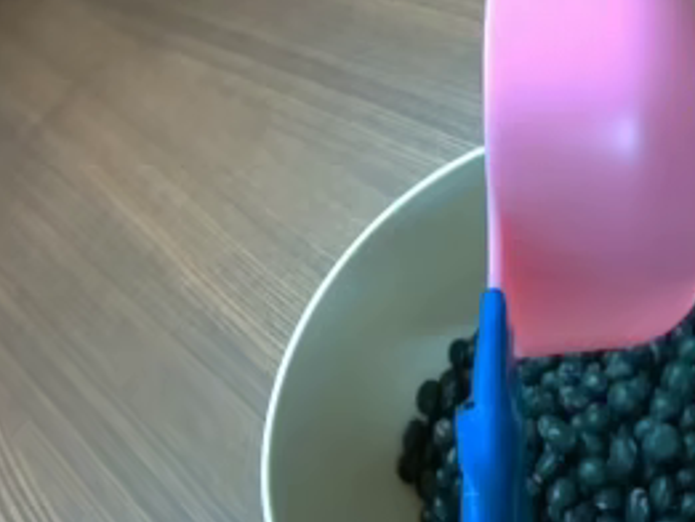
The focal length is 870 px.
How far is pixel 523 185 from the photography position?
0.122 meters

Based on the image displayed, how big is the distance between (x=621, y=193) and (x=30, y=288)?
0.485 m

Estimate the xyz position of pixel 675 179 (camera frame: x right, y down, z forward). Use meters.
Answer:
(0.047, -0.012, 0.119)

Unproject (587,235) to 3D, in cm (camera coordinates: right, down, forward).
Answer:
(3.5, -0.4, 12.3)

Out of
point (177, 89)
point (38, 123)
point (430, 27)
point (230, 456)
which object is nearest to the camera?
point (230, 456)

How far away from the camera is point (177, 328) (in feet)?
1.504

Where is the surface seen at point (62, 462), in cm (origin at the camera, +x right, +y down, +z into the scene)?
(-13.6, 10.0, 45.3)

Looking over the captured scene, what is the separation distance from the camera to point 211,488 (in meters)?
0.390

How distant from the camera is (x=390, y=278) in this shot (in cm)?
27.5

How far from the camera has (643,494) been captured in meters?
0.223

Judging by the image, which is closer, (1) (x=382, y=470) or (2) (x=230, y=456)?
(1) (x=382, y=470)

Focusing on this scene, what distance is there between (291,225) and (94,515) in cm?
16.5

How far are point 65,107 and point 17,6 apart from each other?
0.610 feet

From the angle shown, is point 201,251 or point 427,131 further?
point 201,251

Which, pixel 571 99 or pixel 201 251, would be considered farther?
pixel 201 251

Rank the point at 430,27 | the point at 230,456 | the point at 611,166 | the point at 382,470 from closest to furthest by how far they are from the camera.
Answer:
the point at 611,166 → the point at 382,470 → the point at 230,456 → the point at 430,27

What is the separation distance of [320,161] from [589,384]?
0.822ft

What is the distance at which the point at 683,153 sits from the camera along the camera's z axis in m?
0.119

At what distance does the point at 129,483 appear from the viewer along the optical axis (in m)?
0.420

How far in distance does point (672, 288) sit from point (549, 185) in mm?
26

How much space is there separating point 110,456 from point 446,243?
23.6 centimetres

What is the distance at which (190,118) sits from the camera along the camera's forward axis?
55.3 centimetres

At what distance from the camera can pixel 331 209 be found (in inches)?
17.43
